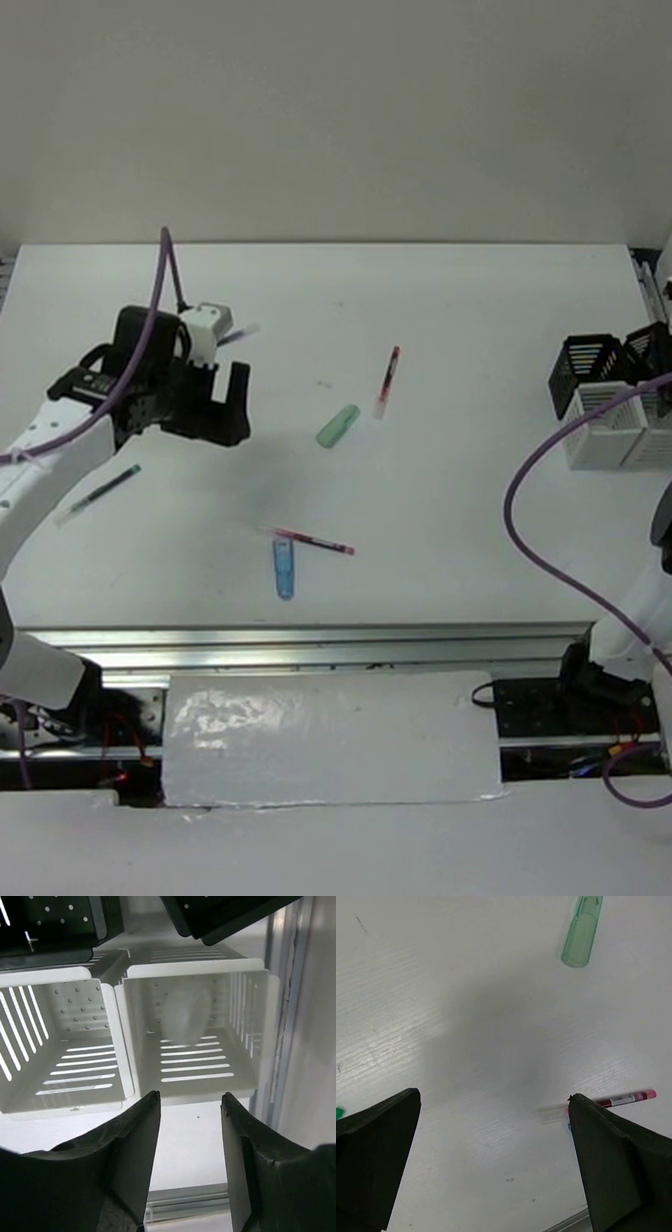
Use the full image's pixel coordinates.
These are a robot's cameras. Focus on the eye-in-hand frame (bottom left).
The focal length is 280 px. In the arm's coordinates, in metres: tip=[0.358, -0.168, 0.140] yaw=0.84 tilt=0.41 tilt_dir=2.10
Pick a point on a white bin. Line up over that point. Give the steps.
White bin: pixel (201, 1085)
Where the gripper would land: (178, 1026)
Offset right in the image ≈ 0.011 m
Offset up in the image ≈ -0.011 m
Image right, in the arm's axes = (cos(yaw), sin(yaw)) = (cos(0.84), sin(0.84)) = (0.667, 0.745)
Image up, in the arm's axes = (-sin(yaw), cos(yaw)) = (-0.745, 0.667)
Move = offset right × image right + offset up × image up = 0.011 × (0.667, 0.745) + (-0.011) × (-0.745, 0.667) = (0.016, 0.001) m
Target = tip + move = (0.358, -0.168) + (0.016, 0.001) = (0.374, -0.167) m
Length of the move = √(0.016² + 0.001²) = 0.016 m
Lined up before moving (within 0.02 m)? 0.016 < 0.02, so yes
